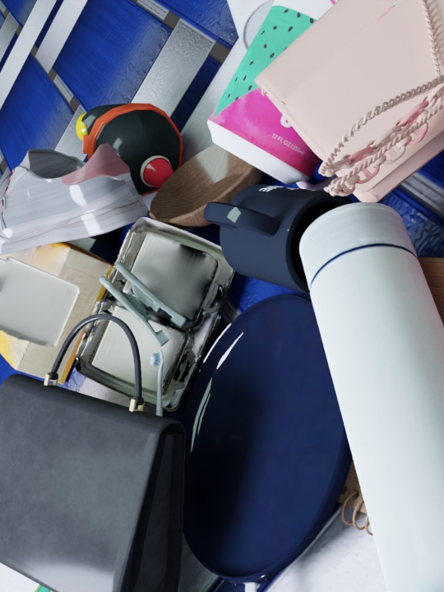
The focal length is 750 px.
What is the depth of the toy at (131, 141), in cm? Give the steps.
Edge pixels: (77, 135), (182, 136)
Physical span ≈ 10.4 cm
Span in the image = √((182 − 77)² + (136 − 135)²) = 105 px
Distance from the camera = focal length × physical span ÷ span in the image = 750 × 10.4 ÷ 105 = 74.3 cm
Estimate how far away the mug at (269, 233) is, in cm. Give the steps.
Edge pixels: (204, 216), (351, 202)
Physical span ≈ 10.4 cm
Span in the image = √((351 − 204)² + (216 − 202)²) = 148 px
Distance from the camera = focal length × physical span ÷ span in the image = 750 × 10.4 ÷ 148 = 52.7 cm
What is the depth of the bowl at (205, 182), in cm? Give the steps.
Edge pixels: (160, 221), (237, 157)
Physical span ≈ 8.7 cm
Span in the image = √((237 − 160)² + (221 − 157)²) = 100 px
Distance from the camera = focal length × physical span ÷ span in the image = 750 × 8.7 ÷ 100 = 65.2 cm
